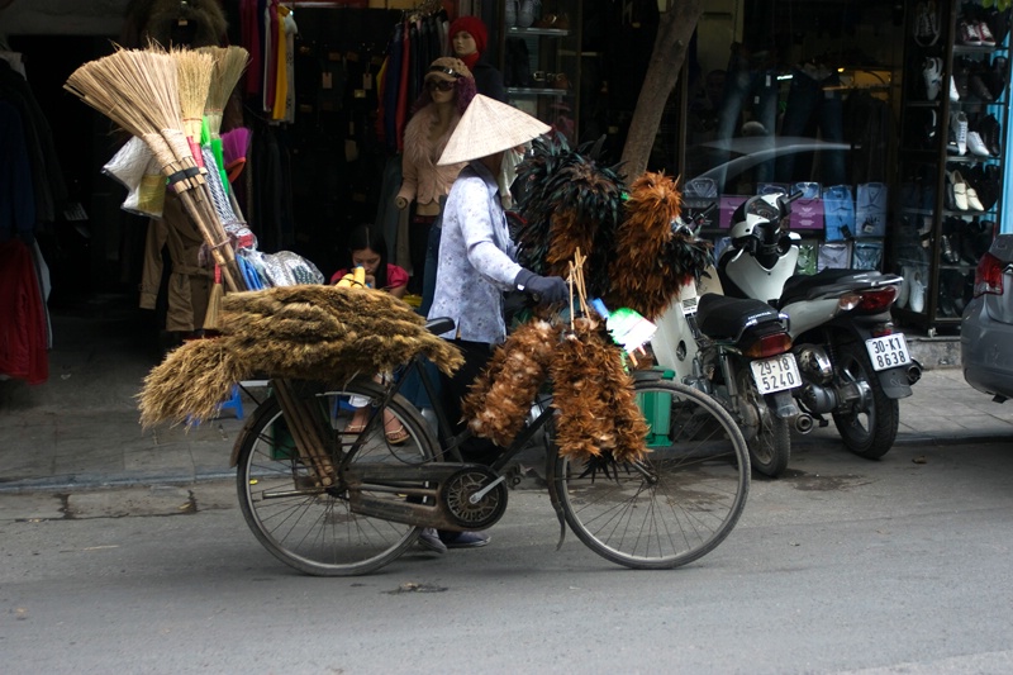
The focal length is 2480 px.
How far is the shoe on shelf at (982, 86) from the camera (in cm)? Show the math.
Endpoints: (971, 74), (990, 102)
Physical span ≈ 26.2 cm
Apparent span = sqrt((990 - 971)^2 + (102 - 74)^2) = 34 px
Distance = focal length * physical span / apparent span = 2480 * 26.2 / 34 = 1911.1 cm
